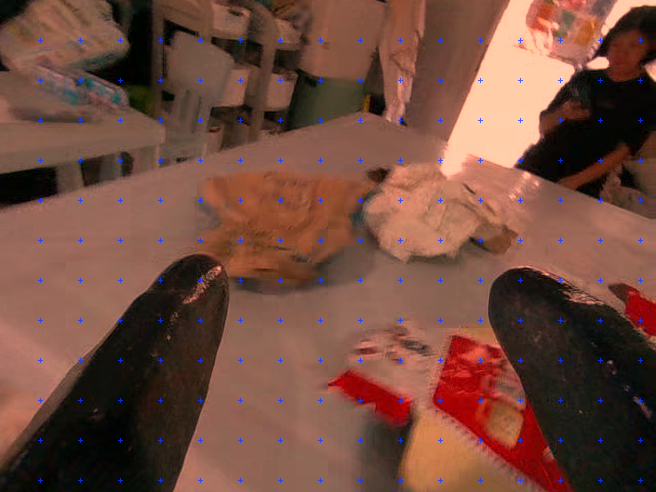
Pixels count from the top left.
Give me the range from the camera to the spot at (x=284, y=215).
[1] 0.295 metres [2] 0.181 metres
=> 1
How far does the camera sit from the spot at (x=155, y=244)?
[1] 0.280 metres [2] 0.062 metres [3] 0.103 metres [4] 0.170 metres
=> 1
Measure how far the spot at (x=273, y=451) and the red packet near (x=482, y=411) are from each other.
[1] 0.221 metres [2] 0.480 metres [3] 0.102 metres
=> 3
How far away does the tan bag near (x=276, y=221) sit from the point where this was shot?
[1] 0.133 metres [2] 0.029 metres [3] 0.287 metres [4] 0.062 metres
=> 3
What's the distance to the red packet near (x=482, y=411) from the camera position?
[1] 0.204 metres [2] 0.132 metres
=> 1
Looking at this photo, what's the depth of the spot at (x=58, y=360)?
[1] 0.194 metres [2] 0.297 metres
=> 1
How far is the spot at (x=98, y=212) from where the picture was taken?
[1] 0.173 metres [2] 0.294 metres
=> 2
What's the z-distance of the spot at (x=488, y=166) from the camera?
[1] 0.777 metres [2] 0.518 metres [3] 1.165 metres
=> 1
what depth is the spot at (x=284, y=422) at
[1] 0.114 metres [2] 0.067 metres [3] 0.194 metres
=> 3
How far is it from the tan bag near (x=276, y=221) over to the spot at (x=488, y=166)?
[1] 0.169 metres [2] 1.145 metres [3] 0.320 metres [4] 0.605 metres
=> 4
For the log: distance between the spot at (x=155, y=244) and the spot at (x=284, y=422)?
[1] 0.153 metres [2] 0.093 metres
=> 1
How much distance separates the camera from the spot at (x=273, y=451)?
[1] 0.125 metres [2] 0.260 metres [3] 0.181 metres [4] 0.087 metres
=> 3
